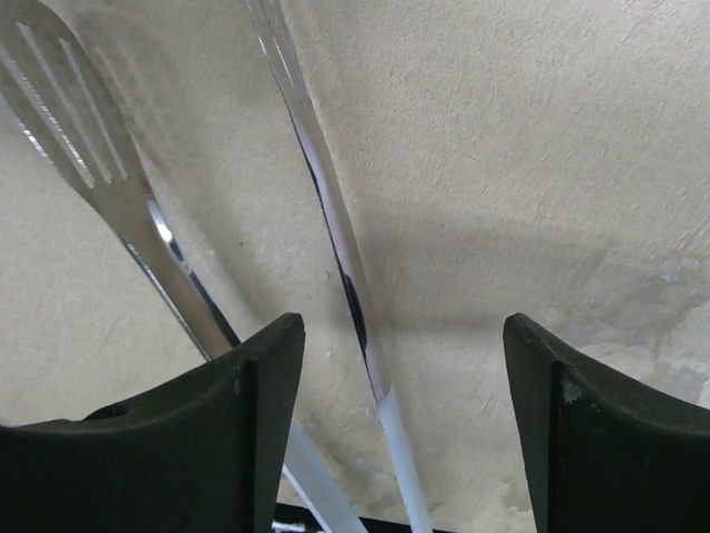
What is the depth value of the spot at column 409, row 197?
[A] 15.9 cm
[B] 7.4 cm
A
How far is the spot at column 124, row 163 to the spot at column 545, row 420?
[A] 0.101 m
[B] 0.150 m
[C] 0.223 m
B
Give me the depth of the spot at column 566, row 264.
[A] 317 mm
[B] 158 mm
B
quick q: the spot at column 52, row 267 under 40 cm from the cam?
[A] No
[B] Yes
B
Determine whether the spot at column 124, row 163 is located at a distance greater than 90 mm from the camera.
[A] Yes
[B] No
A
